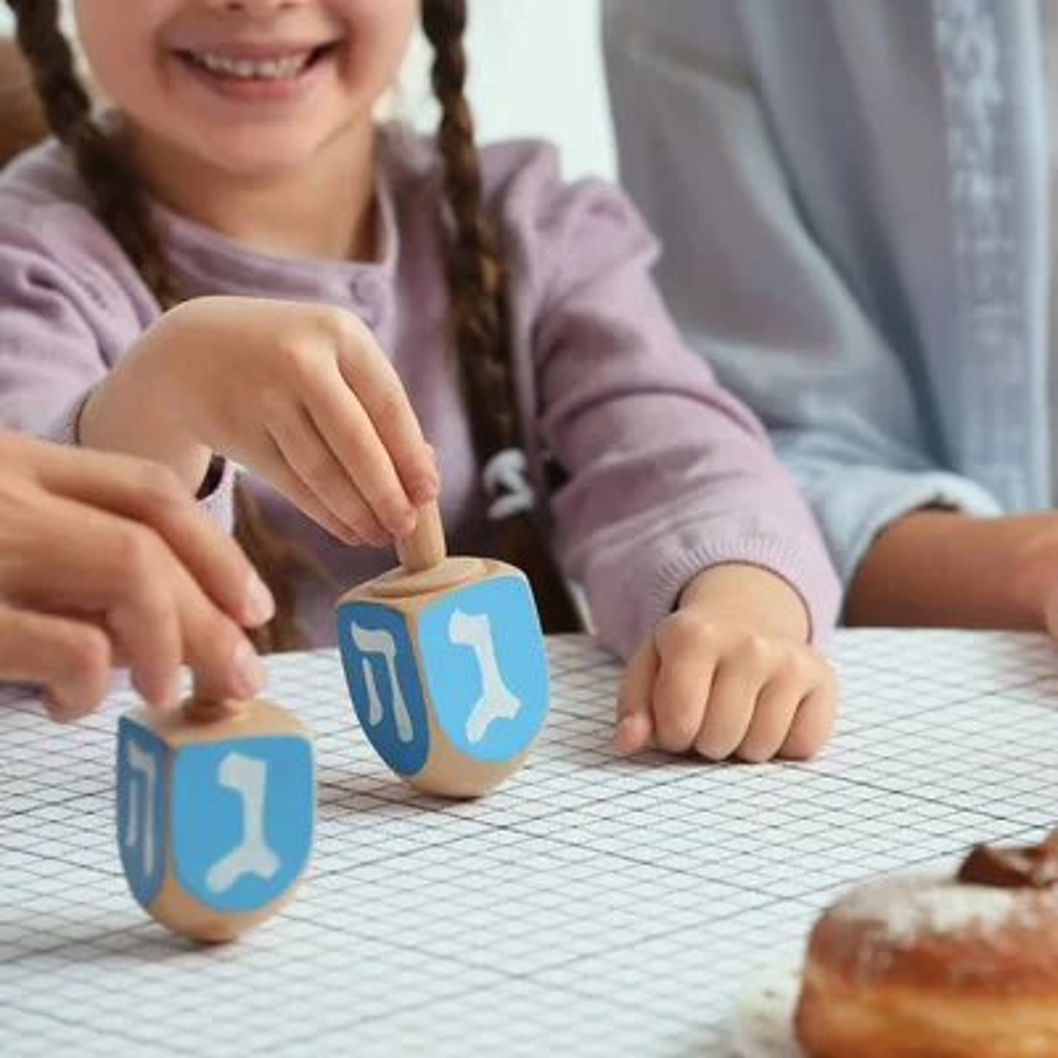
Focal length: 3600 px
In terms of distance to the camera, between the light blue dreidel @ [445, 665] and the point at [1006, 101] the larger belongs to the point at [1006, 101].
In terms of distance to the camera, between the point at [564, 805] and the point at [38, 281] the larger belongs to the point at [38, 281].
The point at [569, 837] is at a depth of 101.5 centimetres.
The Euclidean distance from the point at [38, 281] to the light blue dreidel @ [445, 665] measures 33.5 centimetres.
